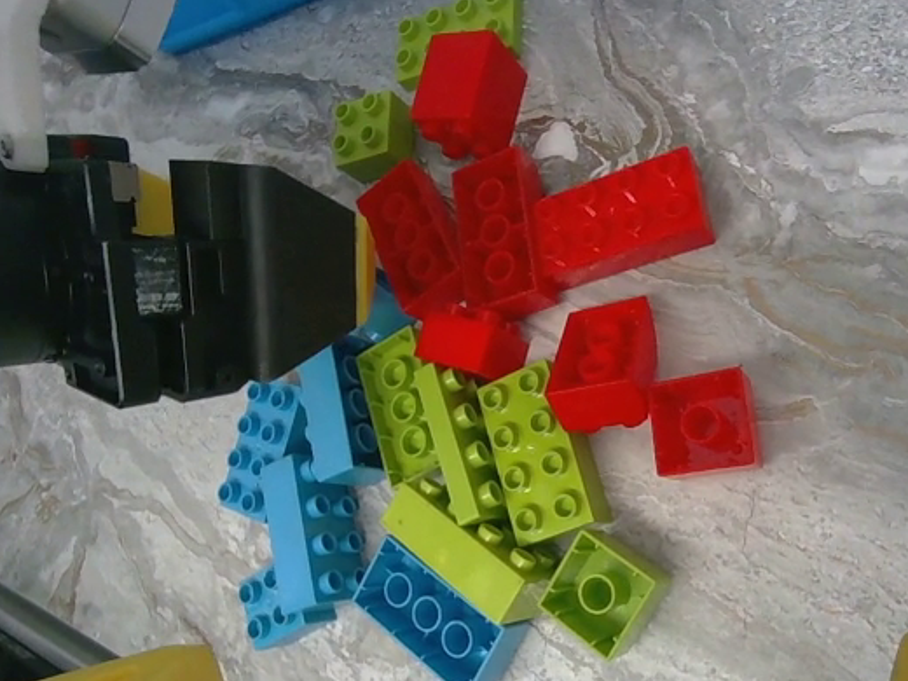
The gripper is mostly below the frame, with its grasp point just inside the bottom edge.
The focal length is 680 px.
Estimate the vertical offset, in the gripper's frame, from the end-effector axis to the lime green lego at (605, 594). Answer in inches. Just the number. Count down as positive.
3.4
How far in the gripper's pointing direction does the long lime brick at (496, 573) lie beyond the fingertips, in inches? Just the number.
4.7
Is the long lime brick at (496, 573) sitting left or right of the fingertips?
left
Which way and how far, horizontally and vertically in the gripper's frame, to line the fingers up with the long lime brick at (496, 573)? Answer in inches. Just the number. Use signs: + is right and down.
-0.8, 3.1
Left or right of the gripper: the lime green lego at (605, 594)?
right
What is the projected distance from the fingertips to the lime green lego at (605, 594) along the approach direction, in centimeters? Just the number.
11.7
